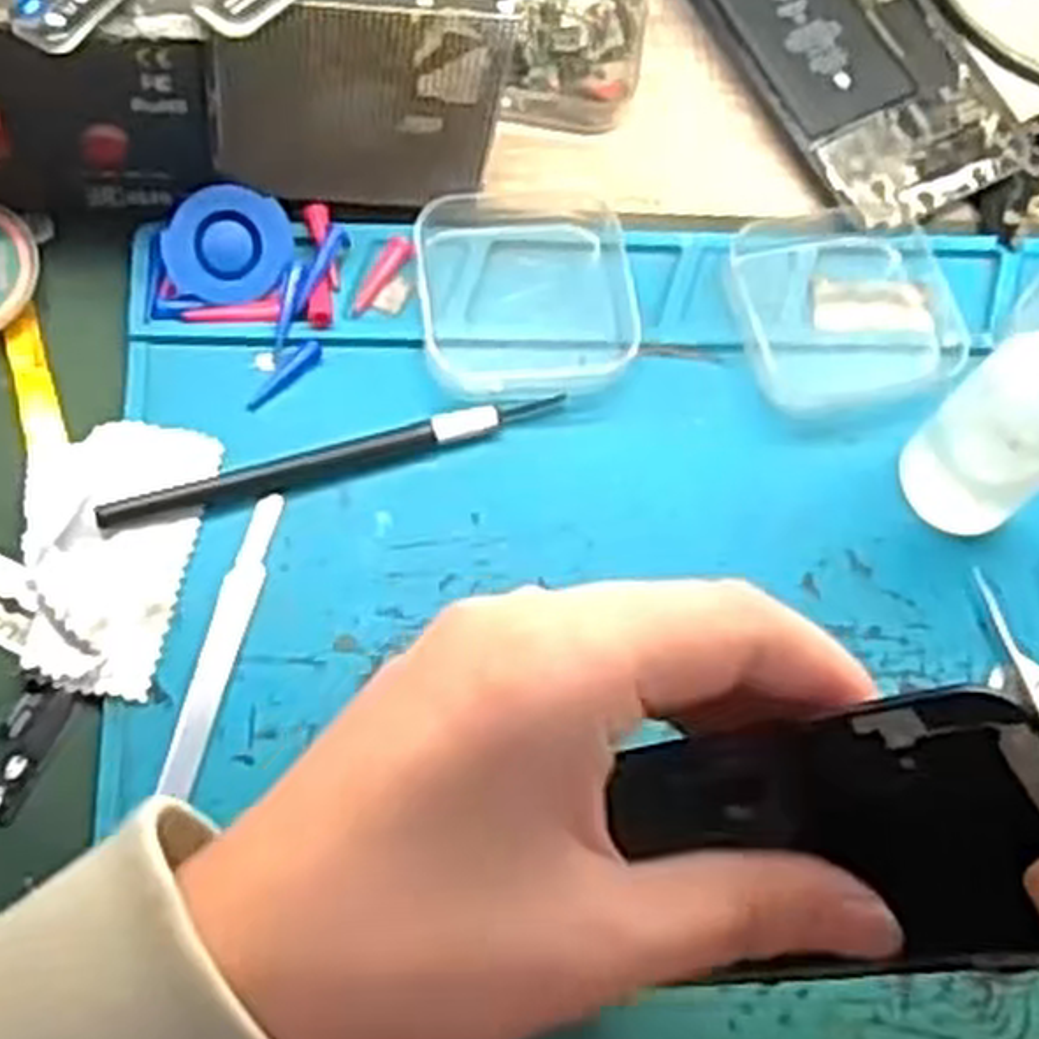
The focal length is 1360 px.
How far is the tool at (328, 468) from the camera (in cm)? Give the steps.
Edges: (95, 527), (567, 400)
Real size parallel to the image plane ≈ 13.9 cm
Size in pixels = √((567 - 95)² + (527 - 400)²) = 489 px
Depth = focal length × real size / size in pixels = 1360 × 13.9 / 489 = 38.7 cm
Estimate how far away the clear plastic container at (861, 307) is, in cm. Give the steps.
Edges: (733, 319), (963, 319)
Real size parallel to the image plane ≈ 7.0 cm
Size in pixels = 963 - 733 = 230 px
Depth = focal length × real size / size in pixels = 1360 × 7.0 / 230 = 41.4 cm
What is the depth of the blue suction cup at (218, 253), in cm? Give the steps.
Edges: (157, 245), (296, 245)
Real size parallel to the image plane ≈ 4.1 cm
Size in pixels = 296 - 157 = 139 px
Depth = focal length × real size / size in pixels = 1360 × 4.1 / 139 = 40.1 cm
